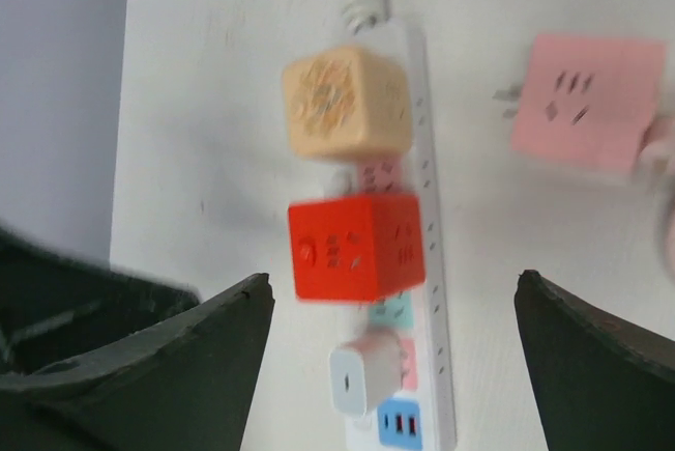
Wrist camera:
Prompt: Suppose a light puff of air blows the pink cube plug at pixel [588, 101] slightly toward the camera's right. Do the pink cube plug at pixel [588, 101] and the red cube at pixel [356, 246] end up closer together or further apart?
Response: further apart

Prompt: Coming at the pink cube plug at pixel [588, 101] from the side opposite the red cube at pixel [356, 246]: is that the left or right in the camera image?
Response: right

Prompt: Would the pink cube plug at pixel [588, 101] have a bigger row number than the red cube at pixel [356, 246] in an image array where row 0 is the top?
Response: no

